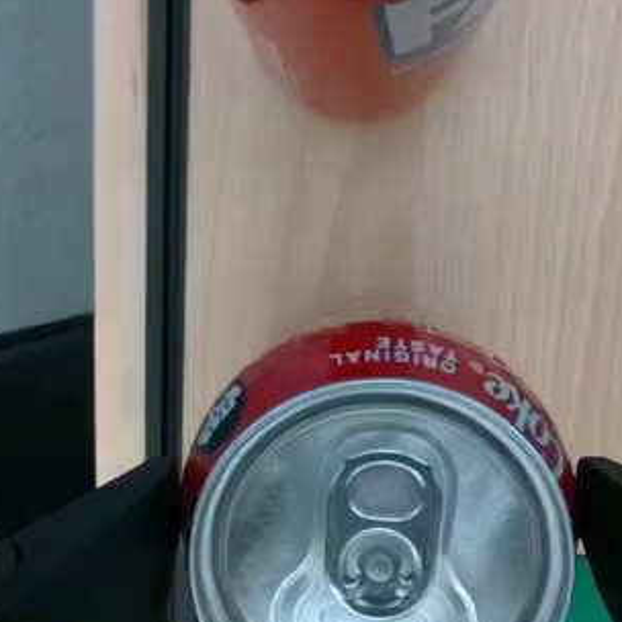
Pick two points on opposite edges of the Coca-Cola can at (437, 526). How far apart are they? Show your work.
True size ≈ 5.3 cm
Opposite edges: (191, 526), (571, 526)
Size in the image = 571 - 191 = 380 px
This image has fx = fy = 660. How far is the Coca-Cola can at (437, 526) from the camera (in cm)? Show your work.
Distance = focal length * true size / size in the image = 660 * 5.3 / 380 = 9.2 cm
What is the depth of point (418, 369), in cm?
9.2
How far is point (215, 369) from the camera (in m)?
0.203
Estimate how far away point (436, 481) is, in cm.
9.2
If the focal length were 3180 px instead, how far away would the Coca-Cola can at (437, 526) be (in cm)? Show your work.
Distance = focal length * true size / size in the image = 3180 * 5.3 / 380 = 44.4 cm
